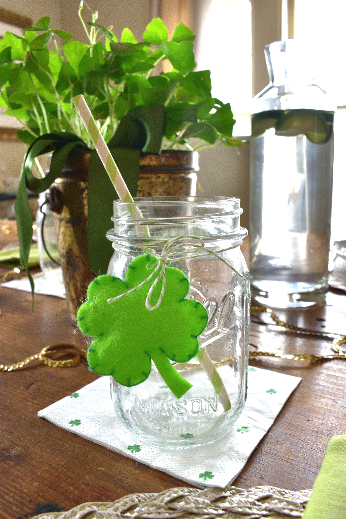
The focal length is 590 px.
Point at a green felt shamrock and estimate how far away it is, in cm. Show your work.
Location: (142, 326)
Edge pixels: (90, 284), (191, 385)
Size in pixels = sqrt((191 - 90)**2 + (385 - 284)**2) = 143 px
Actual size ~ 7.6 cm
Depth = focal length * actual size / size in pixels = 590 * 7.6 / 143 = 31.4 cm
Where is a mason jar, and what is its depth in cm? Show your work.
Location: (219, 304)
Edge pixels: (188, 198), (192, 445)
Size in pixels = sqrt((192 - 188)**2 + (445 - 198)**2) = 247 px
Actual size ~ 15.1 cm
Depth = focal length * actual size / size in pixels = 590 * 15.1 / 247 = 36.1 cm
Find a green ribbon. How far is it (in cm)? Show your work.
Location: (98, 179)
Edge pixels: (20, 262), (162, 106)
Size in pixels = sqrt((162 - 20)**2 + (262 - 106)**2) = 211 px
Actual size ~ 16.7 cm
Depth = focal length * actual size / size in pixels = 590 * 16.7 / 211 = 46.7 cm
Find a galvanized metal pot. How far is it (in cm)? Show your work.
Location: (76, 207)
Edge pixels: (59, 249), (176, 150)
Size in pixels = sqrt((176 - 59)**2 + (249 - 150)**2) = 153 px
Actual size ~ 13.0 cm
Depth = focal length * actual size / size in pixels = 590 * 13.0 / 153 = 50.1 cm
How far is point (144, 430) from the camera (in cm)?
34.3
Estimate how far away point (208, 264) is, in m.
0.358
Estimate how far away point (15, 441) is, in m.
0.348
